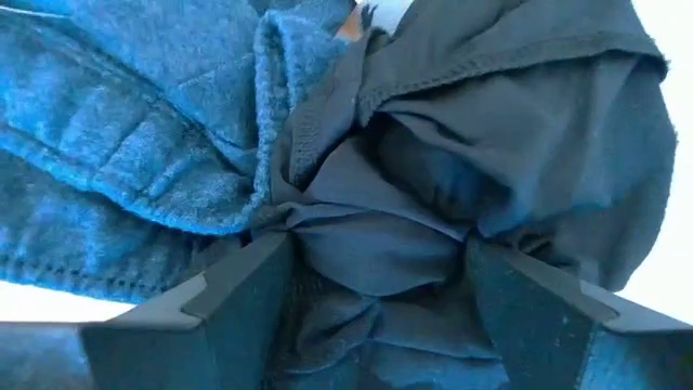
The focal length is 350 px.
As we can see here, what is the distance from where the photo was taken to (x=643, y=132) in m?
0.097

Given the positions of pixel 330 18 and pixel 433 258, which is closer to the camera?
pixel 433 258

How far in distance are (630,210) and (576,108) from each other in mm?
34

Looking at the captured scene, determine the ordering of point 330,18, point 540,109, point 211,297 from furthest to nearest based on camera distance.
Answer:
point 330,18
point 540,109
point 211,297

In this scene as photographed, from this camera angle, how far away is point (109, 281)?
12.1 cm

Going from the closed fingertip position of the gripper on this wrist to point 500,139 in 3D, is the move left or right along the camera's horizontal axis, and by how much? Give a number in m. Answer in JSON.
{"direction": "right", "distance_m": 0.029}

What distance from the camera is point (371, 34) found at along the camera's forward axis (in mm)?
109

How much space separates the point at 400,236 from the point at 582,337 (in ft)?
0.155

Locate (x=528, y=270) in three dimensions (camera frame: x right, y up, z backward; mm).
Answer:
(41, -17, -78)

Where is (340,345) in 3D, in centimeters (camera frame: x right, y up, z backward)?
(-0.2, -4.2, -9.9)

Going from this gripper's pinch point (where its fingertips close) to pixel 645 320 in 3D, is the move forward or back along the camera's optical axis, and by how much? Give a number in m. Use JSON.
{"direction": "back", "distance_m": 0.051}

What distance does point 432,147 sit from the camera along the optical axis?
94 mm

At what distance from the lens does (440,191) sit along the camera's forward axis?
97 millimetres

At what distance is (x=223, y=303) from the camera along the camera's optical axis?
6.4 cm

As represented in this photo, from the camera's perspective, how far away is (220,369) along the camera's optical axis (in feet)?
0.208

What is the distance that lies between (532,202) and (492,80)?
33 millimetres

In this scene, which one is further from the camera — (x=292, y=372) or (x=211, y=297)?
(x=292, y=372)

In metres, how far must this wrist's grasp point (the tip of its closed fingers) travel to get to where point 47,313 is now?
0.126

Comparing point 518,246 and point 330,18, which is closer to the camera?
point 518,246

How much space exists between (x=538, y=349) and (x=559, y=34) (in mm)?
80

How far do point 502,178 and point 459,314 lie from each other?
43 mm

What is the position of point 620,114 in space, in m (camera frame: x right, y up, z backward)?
(0.076, 0.023, -0.096)

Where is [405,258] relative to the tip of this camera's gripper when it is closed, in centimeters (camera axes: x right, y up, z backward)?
(0.6, 0.1, 0.9)

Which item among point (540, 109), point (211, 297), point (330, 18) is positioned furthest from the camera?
point (330, 18)

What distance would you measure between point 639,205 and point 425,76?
7.1 cm

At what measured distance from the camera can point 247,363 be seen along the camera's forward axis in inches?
2.99

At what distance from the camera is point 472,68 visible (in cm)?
9.2
